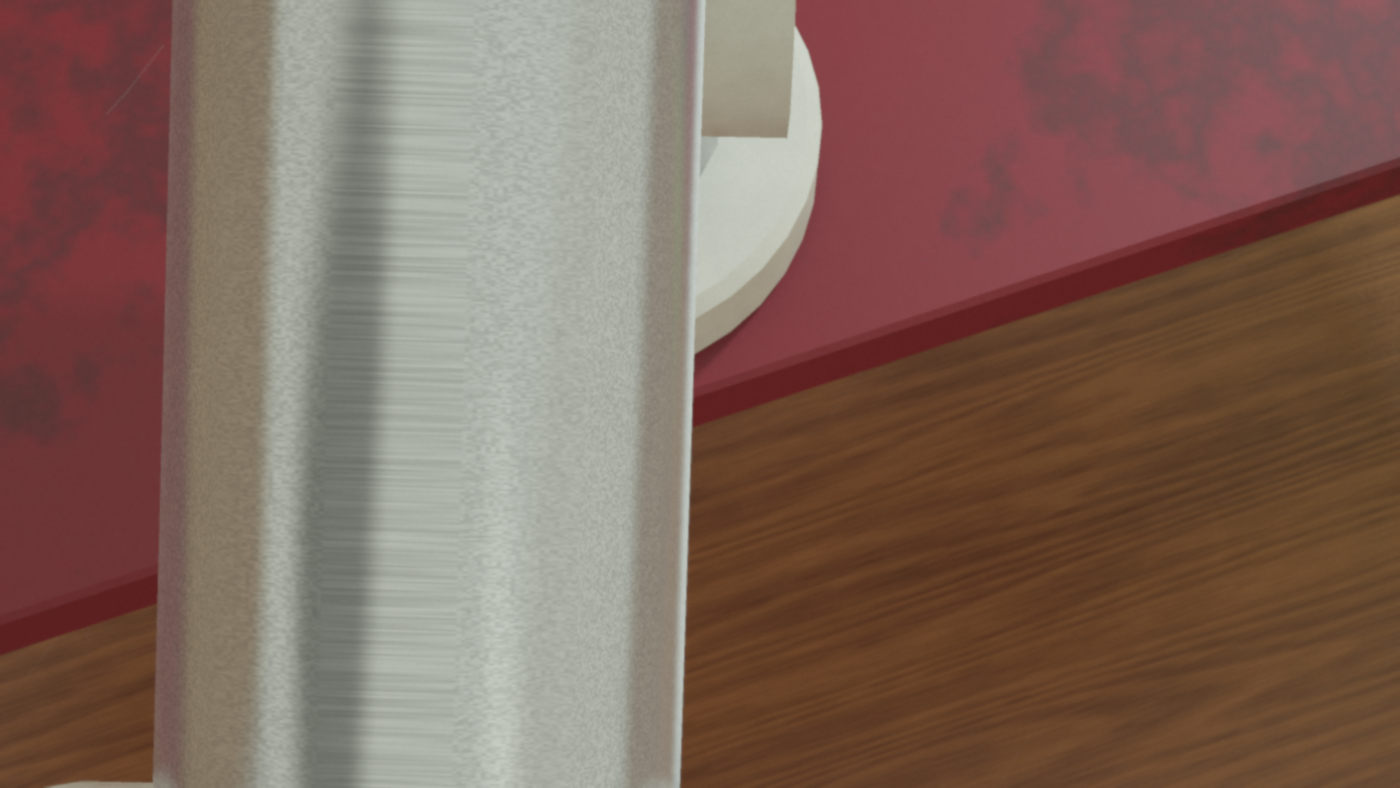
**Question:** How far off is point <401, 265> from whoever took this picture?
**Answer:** 30.1 cm

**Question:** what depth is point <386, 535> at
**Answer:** 30.2 cm

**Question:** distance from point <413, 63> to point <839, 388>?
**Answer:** 122.8 cm

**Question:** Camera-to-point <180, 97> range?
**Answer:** 31.9 cm

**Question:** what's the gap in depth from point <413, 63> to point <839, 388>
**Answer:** 122.0 cm

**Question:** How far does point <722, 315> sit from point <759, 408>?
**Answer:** 89.4 cm

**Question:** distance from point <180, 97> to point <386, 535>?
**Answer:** 7.0 cm

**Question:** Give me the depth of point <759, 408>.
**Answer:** 151.6 cm

